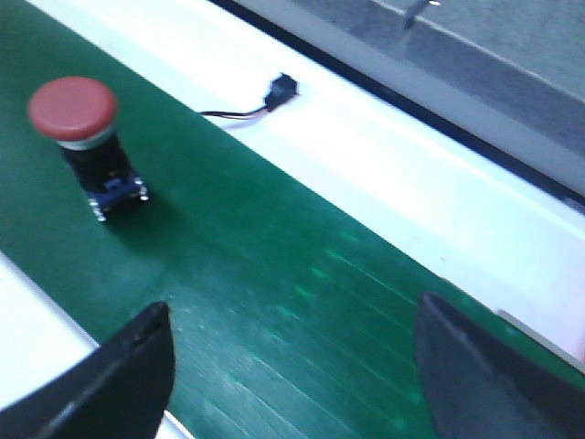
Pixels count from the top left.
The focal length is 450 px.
[INFO] 3D dist the surface at <238, 43> to the surface at <392, 315>: 33.6cm.
[INFO] depth at the surface at <544, 51>: 34.1cm.
[INFO] the surface at <556, 419> z distance from camera: 6.3cm.
[INFO] the surface at <392, 315> range from camera: 24.3cm.
[INFO] closer: the surface at <238, 43> or the surface at <78, 74>: The surface at <78, 74>.
[INFO] the surface at <269, 82> depth value: 43.7cm.
[INFO] distance from camera to the surface at <115, 202>: 24.9cm.
[INFO] the surface at <269, 82> distance from the surface at <544, 51>: 23.2cm.
